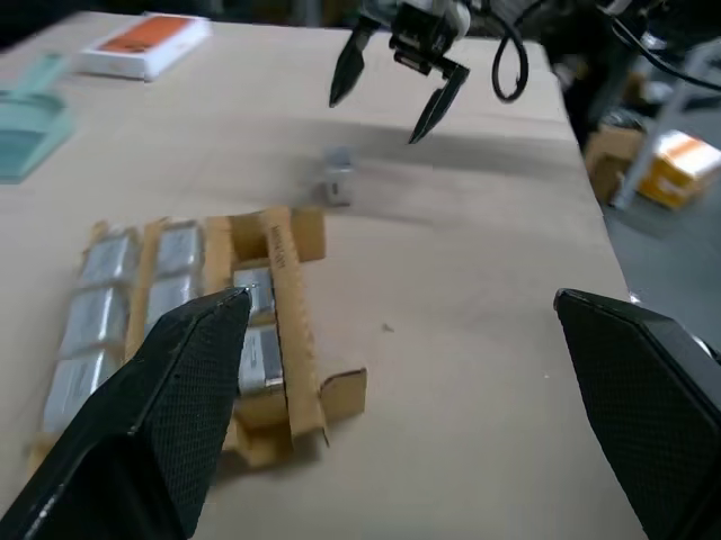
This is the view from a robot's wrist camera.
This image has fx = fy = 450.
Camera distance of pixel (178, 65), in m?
0.602

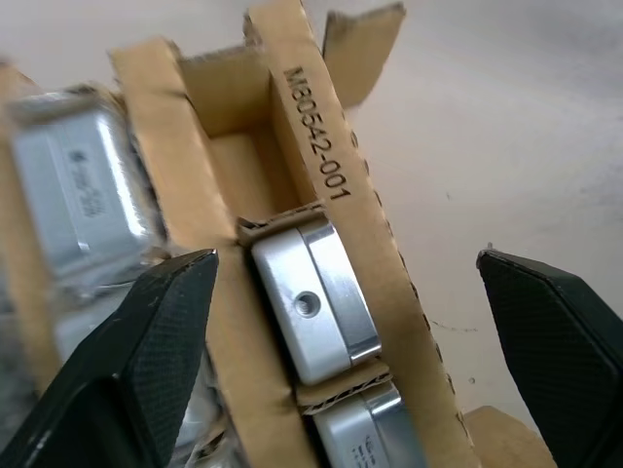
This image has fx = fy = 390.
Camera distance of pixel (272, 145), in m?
0.145

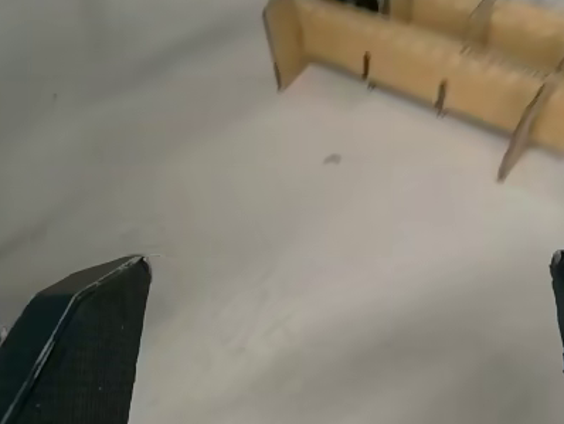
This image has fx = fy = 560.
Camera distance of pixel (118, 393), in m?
0.082

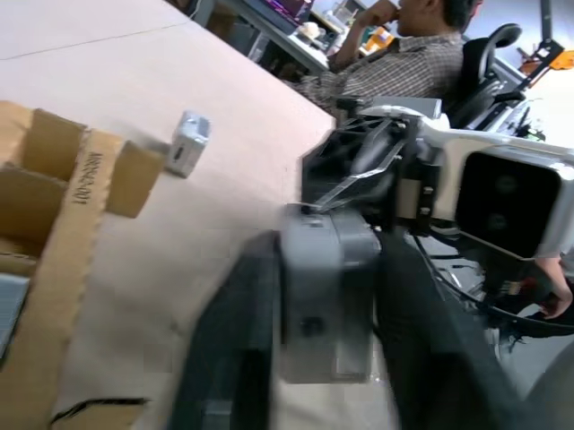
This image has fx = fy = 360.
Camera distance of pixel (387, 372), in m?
0.078

